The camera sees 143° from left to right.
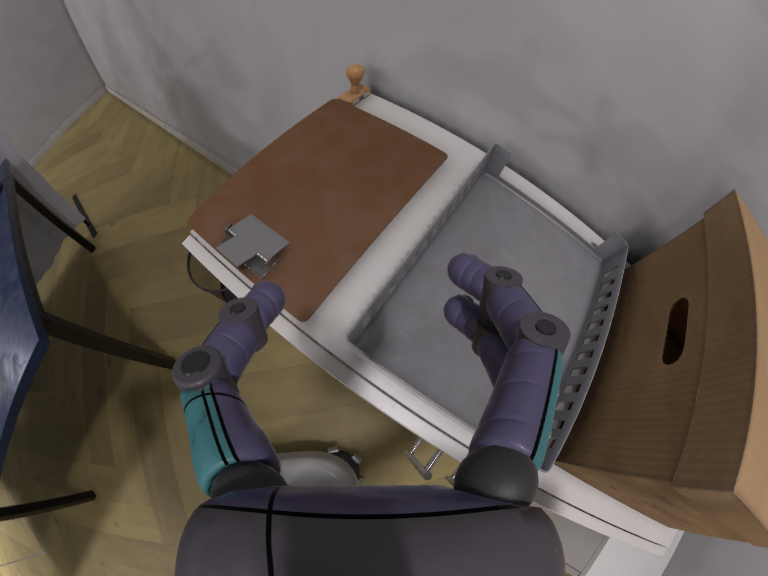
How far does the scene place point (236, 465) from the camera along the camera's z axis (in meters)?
0.04

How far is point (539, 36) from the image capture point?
260 millimetres

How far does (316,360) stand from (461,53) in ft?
1.52

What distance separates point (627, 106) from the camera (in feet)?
0.84

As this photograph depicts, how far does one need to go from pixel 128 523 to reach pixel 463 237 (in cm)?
171.3

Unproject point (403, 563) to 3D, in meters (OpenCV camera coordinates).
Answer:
(0.002, 0.027, 0.021)

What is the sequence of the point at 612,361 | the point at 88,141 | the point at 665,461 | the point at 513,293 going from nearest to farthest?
the point at 513,293 < the point at 665,461 < the point at 612,361 < the point at 88,141

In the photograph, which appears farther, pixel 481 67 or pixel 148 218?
pixel 148 218

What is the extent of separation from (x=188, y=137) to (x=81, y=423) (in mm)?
1613

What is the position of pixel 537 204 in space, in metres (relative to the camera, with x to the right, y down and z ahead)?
(0.238, -0.129, 0.424)

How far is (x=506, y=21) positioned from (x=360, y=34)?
0.846ft

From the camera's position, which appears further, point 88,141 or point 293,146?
point 88,141

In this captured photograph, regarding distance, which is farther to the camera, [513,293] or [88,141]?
[88,141]

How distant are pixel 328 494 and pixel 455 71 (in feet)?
1.68

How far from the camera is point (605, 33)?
0.20m

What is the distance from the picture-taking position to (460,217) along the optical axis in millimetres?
408

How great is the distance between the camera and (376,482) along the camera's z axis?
3.158 feet

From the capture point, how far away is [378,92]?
50.3cm

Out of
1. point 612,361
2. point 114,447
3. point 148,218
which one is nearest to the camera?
point 612,361

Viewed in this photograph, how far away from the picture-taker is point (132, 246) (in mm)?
1181

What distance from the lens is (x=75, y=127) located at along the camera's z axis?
1495mm

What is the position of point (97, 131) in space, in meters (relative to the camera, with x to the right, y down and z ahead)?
(-2.306, -1.260, 1.467)

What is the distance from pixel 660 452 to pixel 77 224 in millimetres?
2225
